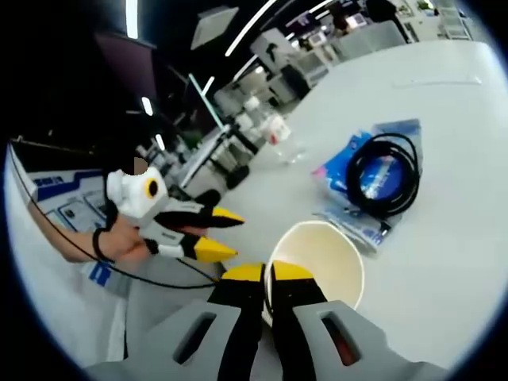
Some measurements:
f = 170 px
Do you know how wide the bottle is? 2.3 in.
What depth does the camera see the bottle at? 13.2 in.
